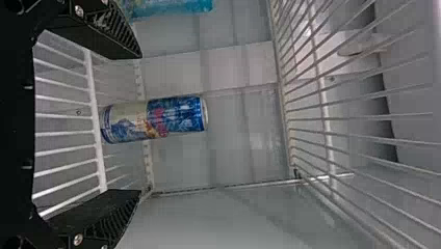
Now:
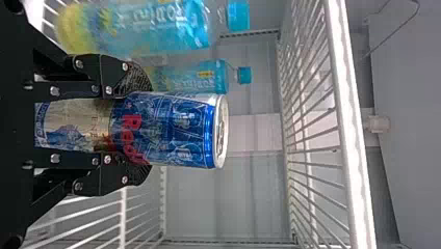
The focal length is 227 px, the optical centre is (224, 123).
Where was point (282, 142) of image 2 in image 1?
[276, 74]
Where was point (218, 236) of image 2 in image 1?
[213, 181]
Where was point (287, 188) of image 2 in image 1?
[285, 123]
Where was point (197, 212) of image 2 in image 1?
[187, 160]
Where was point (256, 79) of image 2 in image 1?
[241, 3]
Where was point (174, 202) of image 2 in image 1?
[160, 152]
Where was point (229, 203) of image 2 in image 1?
[222, 147]
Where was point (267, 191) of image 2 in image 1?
[263, 129]
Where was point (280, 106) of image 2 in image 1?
[271, 32]
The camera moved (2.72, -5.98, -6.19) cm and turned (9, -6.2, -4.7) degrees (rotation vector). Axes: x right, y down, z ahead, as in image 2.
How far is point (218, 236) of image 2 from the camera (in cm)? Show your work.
Match in image 1: (213, 181)
Lens distortion: small
Without the rotation = (213, 181) rotated by (-9, 6.2, 4.7) degrees = (231, 221)
Parallax in y = 221 − 236 = -15 px
Pixels from centre = 221 − 123 = 98 px
Depth = (focal length × move down − pixels from centre × move ahead) / parallax = (227 × (-5.98) − 98 × (-6.19)) / (-15) = (-1357.46 − (-606.62)) / (-15) = -750.84 / (-15) = 50.1 cm
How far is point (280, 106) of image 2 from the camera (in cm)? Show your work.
Match in image 1: (271, 32)
Lens distortion: small
Without the rotation = (271, 32) rotated by (-9, 6.2, 4.7) degrees = (300, 74)
Parallax in y = 74 − 106 = -32 px
Pixels from centre = 74 − 123 = -49 px
Depth = (focal length × move down − pixels from centre × move ahead) / parallax = (227 × (-5.98) − (-49) × (-6.19)) / (-32) = (-1357.46 − 303.31) / (-32) = -1660.77 / (-32) = 51.9 cm
